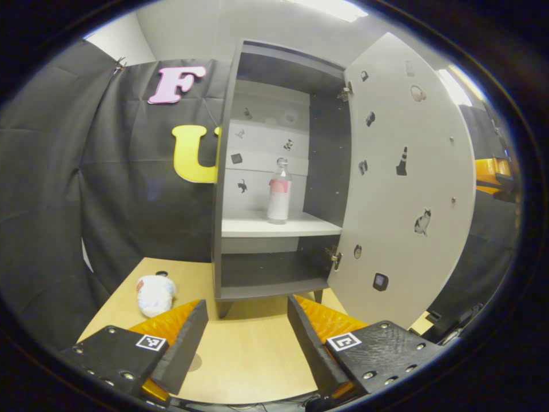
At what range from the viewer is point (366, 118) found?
0.414 m

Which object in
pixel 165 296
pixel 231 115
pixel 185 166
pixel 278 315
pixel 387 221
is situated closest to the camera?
pixel 387 221

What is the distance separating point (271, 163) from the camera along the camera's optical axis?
73.3cm

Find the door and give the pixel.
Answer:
[408, 189]

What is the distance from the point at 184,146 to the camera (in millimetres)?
754

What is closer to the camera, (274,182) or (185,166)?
(274,182)

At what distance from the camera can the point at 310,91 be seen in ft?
2.243

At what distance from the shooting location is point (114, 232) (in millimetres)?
678

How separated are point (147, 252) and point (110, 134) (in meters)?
0.767

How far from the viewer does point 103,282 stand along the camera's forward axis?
2.108ft

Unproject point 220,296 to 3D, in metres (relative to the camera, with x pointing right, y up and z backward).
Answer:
(-0.137, -0.276, -0.420)

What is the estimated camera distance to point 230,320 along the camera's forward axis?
470mm

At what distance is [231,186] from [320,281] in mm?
518

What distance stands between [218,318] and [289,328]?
23.5 centimetres

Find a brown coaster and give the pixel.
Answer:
(196, 361)

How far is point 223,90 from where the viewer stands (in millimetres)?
804

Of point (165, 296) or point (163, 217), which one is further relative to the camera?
point (163, 217)

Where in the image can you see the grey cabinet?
[225,171]

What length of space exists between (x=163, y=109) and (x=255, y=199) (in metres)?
0.738

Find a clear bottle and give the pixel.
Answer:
(278,191)

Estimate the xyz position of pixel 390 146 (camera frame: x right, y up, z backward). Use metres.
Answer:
(0.282, 0.159, -0.351)
